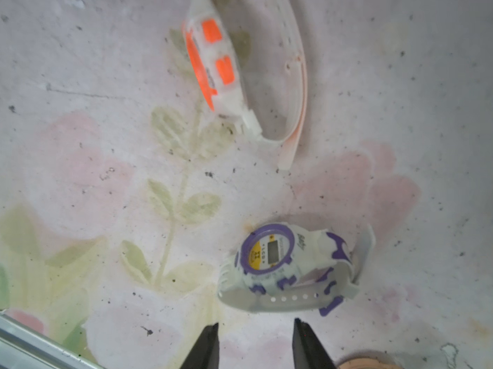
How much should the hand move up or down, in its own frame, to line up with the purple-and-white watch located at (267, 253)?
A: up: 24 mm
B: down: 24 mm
A
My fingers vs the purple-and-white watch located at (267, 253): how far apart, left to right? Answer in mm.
right: 6 mm
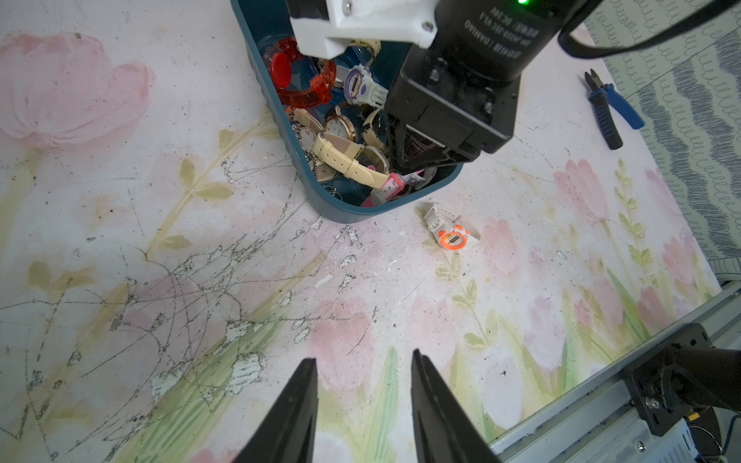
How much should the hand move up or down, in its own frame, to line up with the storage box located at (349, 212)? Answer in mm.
up: 8 mm
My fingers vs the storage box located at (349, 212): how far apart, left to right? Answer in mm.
left: 12 mm
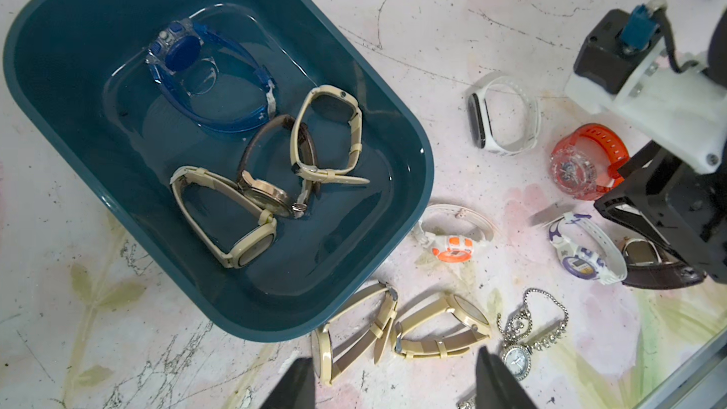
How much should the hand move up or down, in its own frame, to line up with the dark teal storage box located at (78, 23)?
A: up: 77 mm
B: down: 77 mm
A
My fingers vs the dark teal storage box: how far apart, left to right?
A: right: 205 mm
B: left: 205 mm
B
